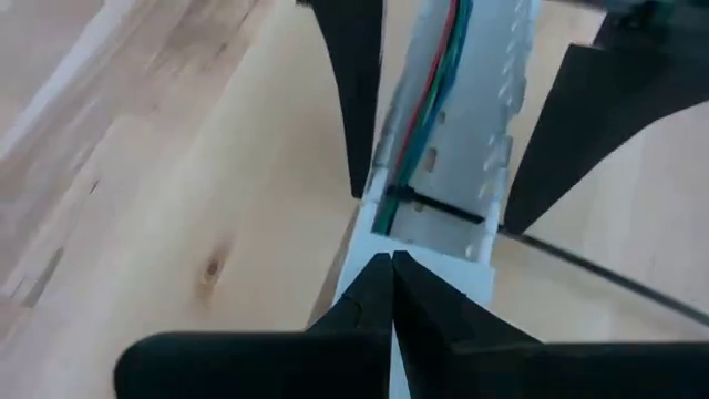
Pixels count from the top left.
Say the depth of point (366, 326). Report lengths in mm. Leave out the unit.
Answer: 62
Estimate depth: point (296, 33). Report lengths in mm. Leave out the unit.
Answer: 202
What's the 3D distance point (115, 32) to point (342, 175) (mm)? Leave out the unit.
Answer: 151
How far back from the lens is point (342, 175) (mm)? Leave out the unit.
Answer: 180
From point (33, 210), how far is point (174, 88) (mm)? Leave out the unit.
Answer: 88
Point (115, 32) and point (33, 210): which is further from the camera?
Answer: point (115, 32)
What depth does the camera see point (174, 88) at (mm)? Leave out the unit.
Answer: 190
